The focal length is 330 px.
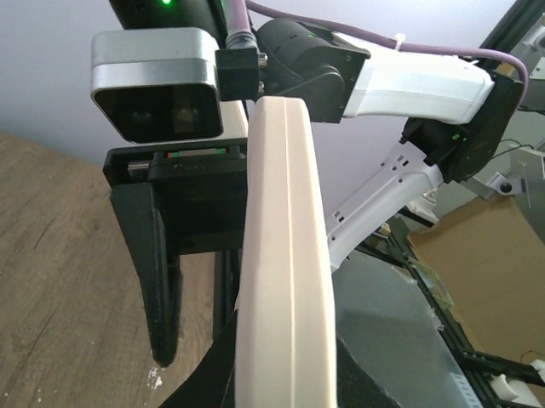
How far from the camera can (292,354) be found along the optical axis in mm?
63

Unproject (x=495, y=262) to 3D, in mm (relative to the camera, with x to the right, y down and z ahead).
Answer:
(1694, 427, 2551)

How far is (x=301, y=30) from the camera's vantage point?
0.245 m

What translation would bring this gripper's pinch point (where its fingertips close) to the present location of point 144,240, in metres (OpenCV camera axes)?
(-0.058, -0.020, 0.050)

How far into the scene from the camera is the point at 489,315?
2.369 m

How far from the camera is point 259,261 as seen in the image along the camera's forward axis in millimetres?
74

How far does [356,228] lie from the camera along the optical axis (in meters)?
0.426

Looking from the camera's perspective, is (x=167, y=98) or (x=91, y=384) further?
(x=91, y=384)

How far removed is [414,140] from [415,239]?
10.584 ft

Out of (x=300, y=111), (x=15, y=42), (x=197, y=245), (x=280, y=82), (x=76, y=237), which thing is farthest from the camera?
(x=15, y=42)

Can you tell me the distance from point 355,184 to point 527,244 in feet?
7.815

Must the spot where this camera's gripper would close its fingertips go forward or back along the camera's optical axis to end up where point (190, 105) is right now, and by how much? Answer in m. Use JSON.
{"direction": "forward", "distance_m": 0.033}

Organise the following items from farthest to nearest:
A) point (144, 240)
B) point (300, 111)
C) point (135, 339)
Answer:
point (135, 339) > point (144, 240) > point (300, 111)

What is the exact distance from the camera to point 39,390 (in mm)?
314

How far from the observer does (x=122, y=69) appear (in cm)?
11.4

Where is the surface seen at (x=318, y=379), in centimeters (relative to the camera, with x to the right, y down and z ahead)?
(0.8, 3.2, 6.1)

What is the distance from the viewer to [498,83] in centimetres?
33.2

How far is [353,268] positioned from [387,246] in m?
0.245

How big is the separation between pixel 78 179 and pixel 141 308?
10.74 inches

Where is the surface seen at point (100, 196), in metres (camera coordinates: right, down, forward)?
(-0.297, -0.017, 0.560)

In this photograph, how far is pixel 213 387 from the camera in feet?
0.230

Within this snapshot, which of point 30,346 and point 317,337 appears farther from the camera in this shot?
point 30,346

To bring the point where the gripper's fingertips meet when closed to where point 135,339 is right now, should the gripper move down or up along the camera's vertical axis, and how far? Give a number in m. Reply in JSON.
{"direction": "down", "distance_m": 0.126}

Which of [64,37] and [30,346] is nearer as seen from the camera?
[30,346]

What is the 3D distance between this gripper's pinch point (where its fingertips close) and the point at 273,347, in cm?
3.3

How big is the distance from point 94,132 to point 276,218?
67.6 centimetres

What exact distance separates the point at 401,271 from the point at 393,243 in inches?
5.96
